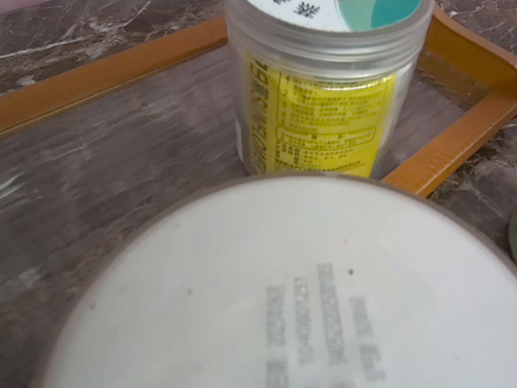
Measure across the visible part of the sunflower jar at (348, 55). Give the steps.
True size ≈ 7.1 cm
Edge pixels: (232, 52), (417, 57)
Size in pixels = √((417 - 232)² + (57 - 52)²) = 185 px
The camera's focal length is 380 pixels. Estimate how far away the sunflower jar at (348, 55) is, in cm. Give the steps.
Depth = focal length × true size / size in pixels = 380 × 7.1 / 185 = 14.6 cm
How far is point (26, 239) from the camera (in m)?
0.181
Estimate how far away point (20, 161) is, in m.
0.206
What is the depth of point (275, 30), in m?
0.131
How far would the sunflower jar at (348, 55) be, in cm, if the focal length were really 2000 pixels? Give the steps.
Depth = focal length × true size / size in pixels = 2000 × 7.1 / 185 = 76.8 cm
